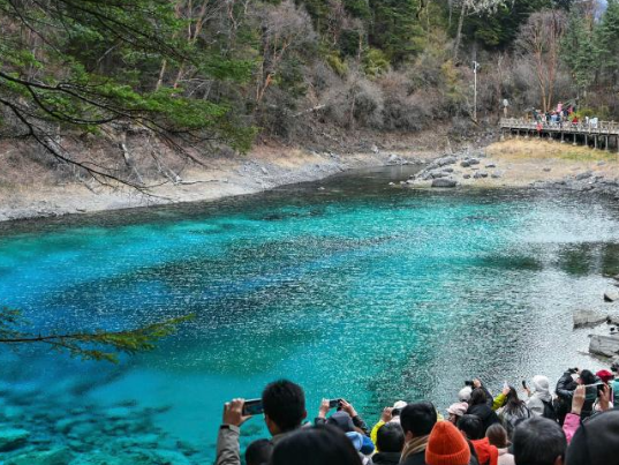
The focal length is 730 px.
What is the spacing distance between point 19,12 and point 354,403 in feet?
25.6

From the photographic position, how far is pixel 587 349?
12.9 meters

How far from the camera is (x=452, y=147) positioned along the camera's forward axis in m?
51.2

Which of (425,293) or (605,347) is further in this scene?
(425,293)

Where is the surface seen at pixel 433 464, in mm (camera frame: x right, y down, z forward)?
(512, 953, 2978)

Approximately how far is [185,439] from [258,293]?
25.4ft

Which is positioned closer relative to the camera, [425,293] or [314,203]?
[425,293]

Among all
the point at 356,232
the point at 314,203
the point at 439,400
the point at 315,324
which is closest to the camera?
the point at 439,400

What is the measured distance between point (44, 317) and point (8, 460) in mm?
6655

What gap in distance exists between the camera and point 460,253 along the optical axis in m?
21.5

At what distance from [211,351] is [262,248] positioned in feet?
30.8

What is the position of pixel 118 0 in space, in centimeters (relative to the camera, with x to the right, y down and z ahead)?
(-120, -146, 469)

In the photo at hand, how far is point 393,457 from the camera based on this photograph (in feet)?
12.7

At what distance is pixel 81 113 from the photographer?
5114 millimetres

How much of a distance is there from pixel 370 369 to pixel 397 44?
4279 centimetres

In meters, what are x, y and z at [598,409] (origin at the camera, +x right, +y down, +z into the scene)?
(2.05, 1.25, 5.04)

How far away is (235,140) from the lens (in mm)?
5548

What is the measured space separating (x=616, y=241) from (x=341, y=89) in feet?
91.0

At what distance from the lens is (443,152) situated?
165ft

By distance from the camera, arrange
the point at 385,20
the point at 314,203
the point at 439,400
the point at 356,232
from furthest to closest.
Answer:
the point at 385,20 → the point at 314,203 → the point at 356,232 → the point at 439,400

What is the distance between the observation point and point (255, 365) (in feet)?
42.4

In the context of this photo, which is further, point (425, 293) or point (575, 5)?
point (575, 5)

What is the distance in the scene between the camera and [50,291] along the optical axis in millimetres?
18109
